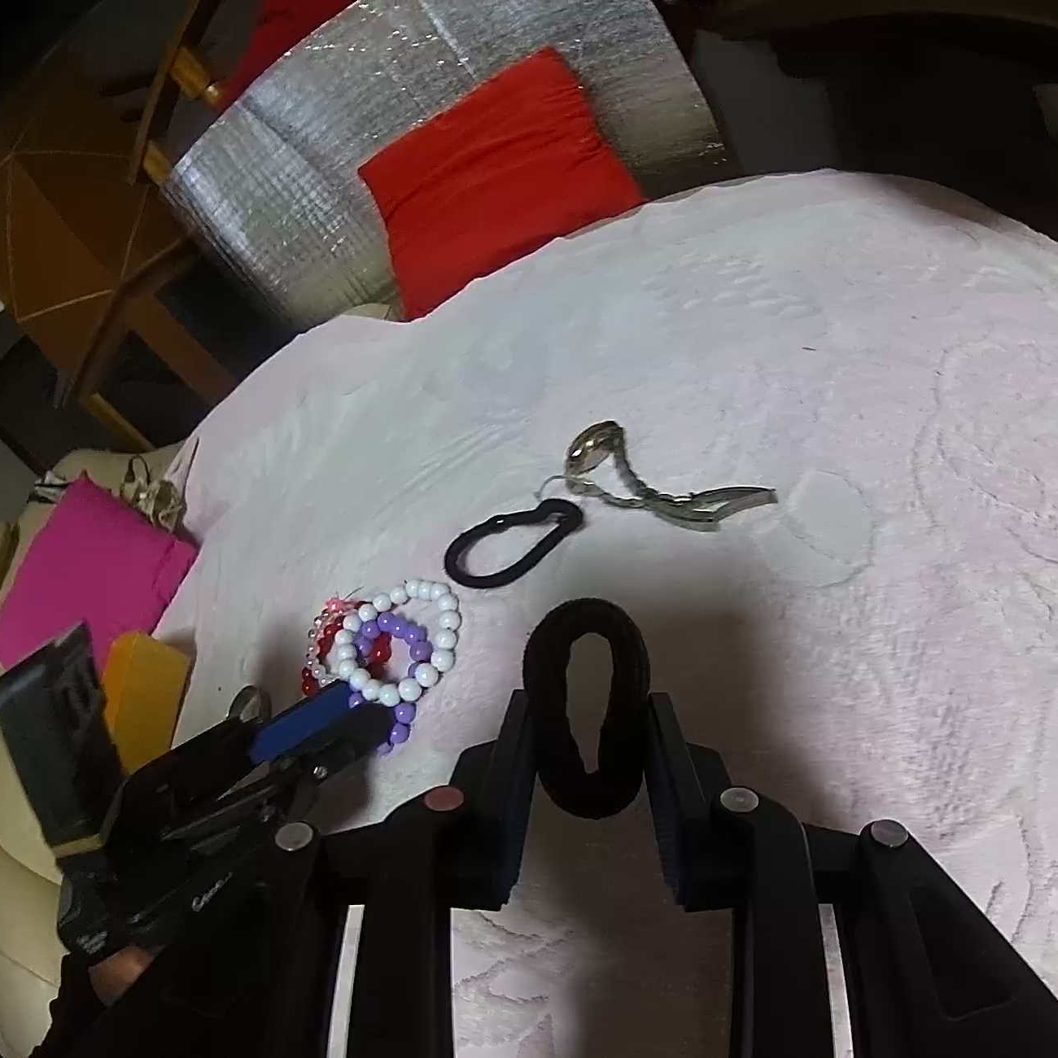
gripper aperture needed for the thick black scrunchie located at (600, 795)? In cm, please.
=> 2.6 cm
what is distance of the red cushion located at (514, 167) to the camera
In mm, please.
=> 544 mm
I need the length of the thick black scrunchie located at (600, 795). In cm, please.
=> 5.3 cm
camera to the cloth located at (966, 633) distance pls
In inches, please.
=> 4.7 in
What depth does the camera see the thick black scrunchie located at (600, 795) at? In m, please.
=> 0.107 m
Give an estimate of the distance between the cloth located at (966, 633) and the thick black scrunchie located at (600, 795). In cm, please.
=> 11.8 cm
